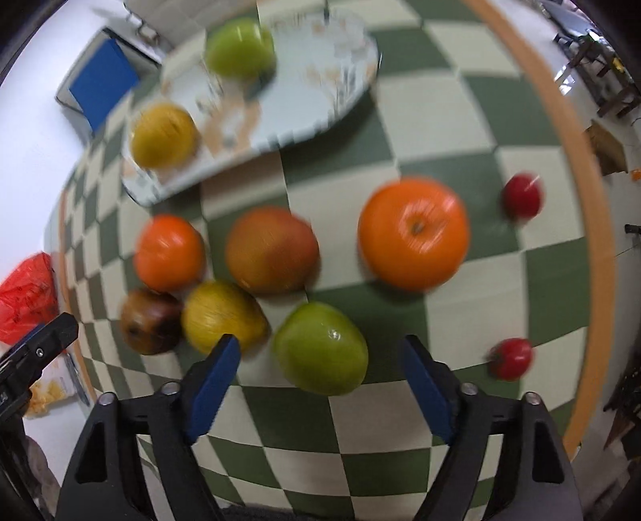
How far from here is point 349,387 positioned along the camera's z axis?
0.444 feet

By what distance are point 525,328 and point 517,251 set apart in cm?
5.9

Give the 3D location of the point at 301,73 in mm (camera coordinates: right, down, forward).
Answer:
(-15, -167, 159)

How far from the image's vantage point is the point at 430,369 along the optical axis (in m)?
0.08

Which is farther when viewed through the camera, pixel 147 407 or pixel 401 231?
pixel 401 231

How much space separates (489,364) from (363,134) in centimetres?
19.5

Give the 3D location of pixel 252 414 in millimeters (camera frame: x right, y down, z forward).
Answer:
(-63, 137, 202)

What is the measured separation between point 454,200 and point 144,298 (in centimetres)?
23.3

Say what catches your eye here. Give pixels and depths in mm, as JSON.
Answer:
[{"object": "cloth", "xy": [380, 417], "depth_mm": 169}]

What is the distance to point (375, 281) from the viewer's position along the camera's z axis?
16.4cm

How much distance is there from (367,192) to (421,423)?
18.3 cm

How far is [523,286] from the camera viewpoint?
133 millimetres

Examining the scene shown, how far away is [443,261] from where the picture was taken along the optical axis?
0.361 ft

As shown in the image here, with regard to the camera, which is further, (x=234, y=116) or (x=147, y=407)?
(x=234, y=116)

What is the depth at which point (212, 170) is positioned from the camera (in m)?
0.16

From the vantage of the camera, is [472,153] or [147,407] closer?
[147,407]

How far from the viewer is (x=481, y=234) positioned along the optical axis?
0.463 feet

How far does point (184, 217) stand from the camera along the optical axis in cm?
20.6
